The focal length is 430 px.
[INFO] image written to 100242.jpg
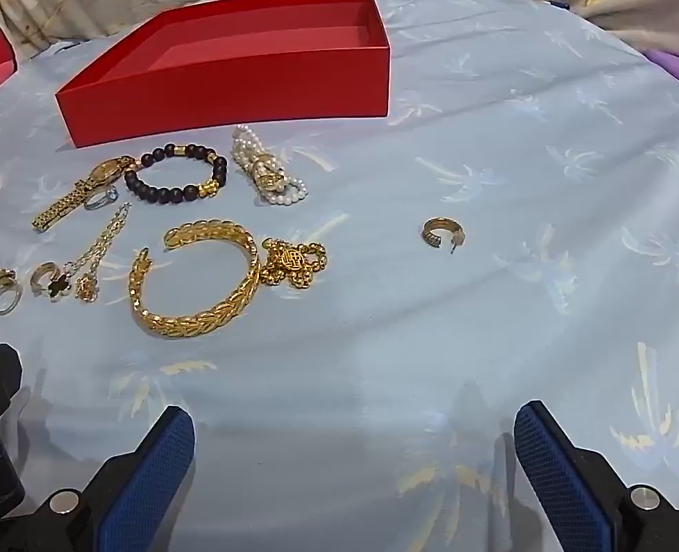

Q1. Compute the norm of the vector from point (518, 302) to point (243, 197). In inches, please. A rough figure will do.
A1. Roughly 6 inches in a straight line.

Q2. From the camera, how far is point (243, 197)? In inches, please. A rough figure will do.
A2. It's roughly 9 inches from the lens.

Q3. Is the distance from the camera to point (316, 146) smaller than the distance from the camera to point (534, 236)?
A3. no

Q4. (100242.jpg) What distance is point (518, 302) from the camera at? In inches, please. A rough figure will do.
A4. Approximately 6 inches.

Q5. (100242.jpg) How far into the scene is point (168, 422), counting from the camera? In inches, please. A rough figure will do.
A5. Point (168, 422) sits about 4 inches away.

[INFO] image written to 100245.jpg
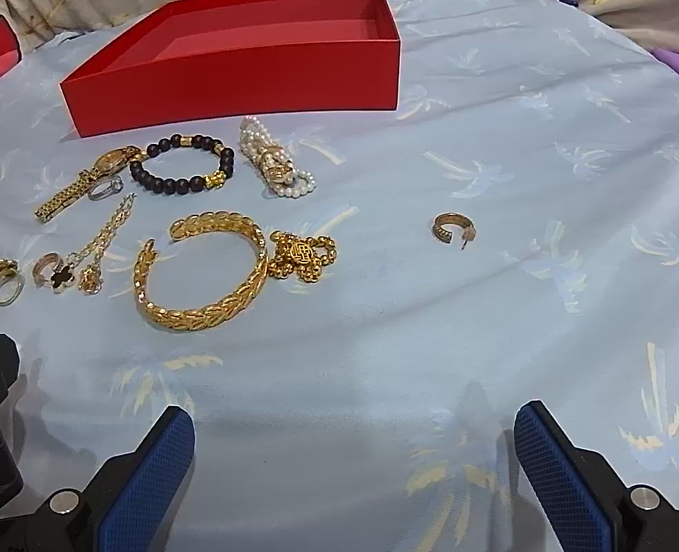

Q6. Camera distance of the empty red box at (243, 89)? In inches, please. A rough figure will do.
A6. 10 inches, roughly.

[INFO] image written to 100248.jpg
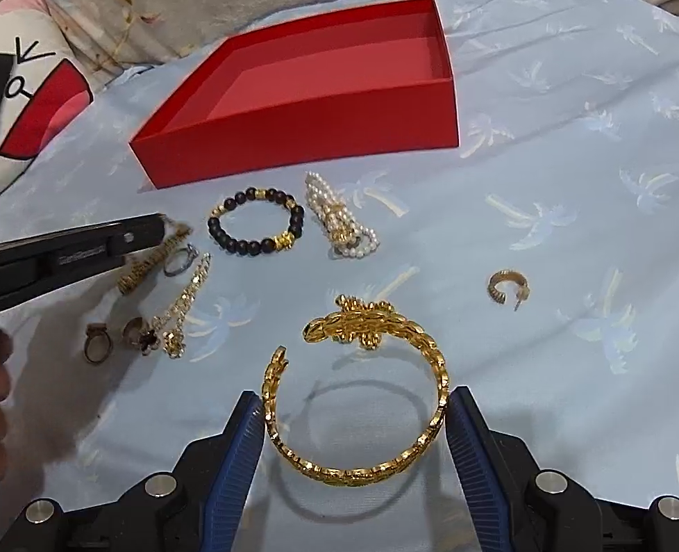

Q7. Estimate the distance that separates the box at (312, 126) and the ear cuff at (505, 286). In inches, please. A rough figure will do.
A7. Looks like 6 inches.

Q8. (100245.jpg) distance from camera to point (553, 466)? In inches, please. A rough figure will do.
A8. Roughly 3 inches.

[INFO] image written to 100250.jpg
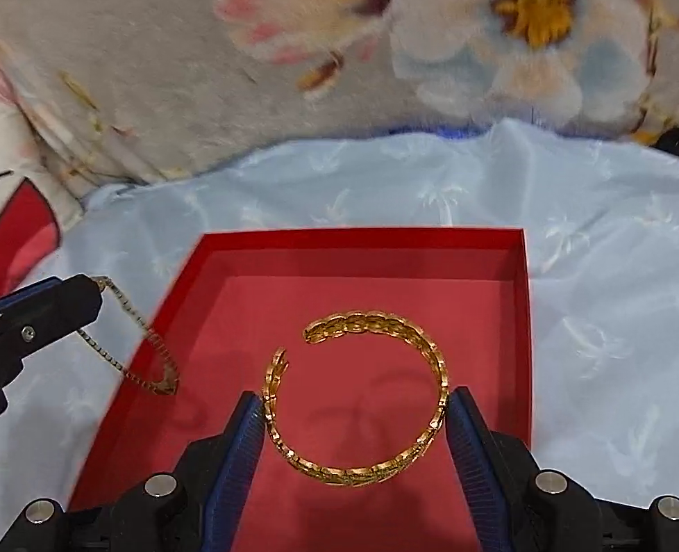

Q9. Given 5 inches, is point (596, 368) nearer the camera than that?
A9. no

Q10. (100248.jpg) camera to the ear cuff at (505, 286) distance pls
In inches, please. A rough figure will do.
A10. Roughly 7 inches from the viewpoint.

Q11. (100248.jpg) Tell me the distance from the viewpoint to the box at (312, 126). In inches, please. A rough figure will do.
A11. I'd estimate 11 inches.

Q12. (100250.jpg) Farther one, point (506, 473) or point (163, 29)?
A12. Point (163, 29).

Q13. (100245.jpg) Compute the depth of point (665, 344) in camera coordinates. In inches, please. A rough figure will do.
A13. Its depth is about 5 inches.

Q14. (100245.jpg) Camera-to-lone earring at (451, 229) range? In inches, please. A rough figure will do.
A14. 7 inches.

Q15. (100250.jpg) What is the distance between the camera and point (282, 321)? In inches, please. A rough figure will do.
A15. It's 12 inches away.

